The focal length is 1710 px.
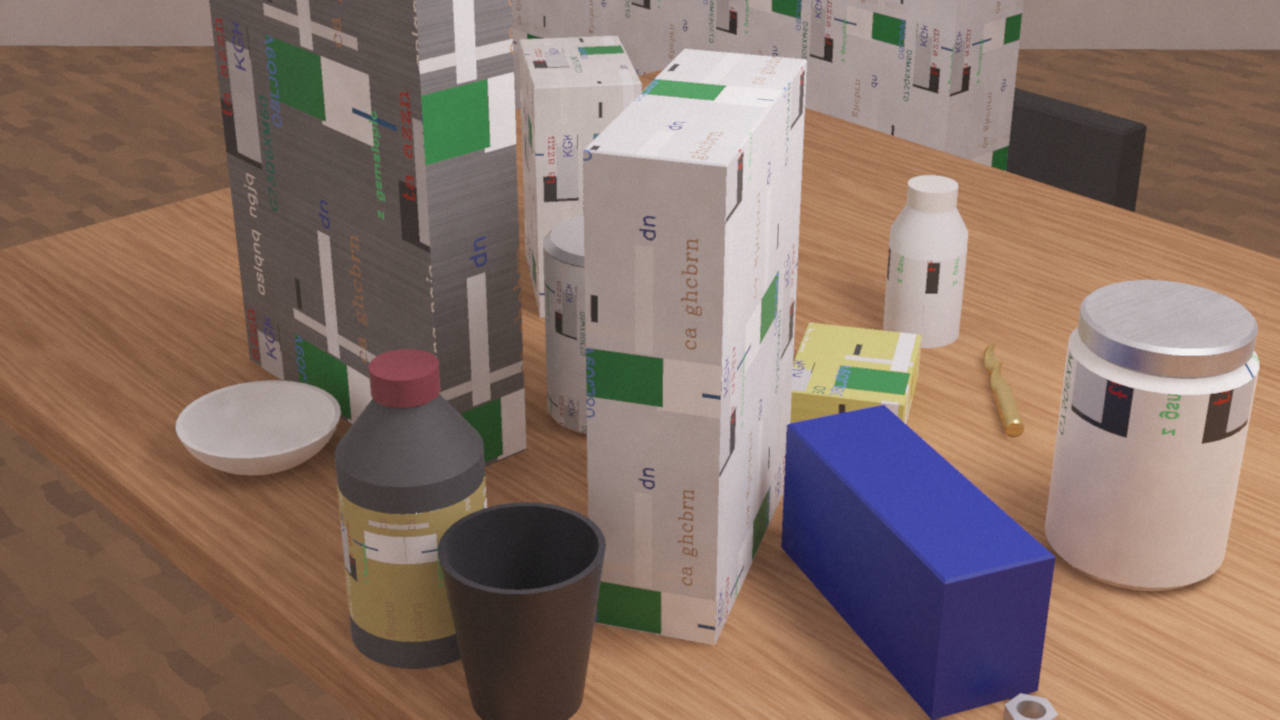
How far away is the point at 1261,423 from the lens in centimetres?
97.1

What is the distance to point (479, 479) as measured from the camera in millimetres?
749

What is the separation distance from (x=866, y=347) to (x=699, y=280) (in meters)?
0.314

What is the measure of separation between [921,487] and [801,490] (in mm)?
71

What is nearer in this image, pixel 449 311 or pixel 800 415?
pixel 449 311

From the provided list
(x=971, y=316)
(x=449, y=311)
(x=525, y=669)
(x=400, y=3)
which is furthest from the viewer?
(x=971, y=316)

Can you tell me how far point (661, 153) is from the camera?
689 mm

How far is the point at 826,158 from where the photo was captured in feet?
4.470

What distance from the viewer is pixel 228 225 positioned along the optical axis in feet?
4.054

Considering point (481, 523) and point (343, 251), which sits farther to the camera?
point (343, 251)

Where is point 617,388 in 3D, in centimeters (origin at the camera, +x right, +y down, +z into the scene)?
(-1.0, 1.2, 73.7)

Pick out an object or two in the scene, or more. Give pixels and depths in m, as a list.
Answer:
- bowl (258,426): 0.957 m

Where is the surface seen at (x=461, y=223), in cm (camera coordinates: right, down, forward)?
(-8.9, -6.8, 85.6)

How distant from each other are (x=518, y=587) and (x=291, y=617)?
0.401ft

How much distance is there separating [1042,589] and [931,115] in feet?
3.913

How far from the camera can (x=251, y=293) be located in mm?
1012

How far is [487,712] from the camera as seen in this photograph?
28.66 inches

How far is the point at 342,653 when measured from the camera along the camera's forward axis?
77.7cm
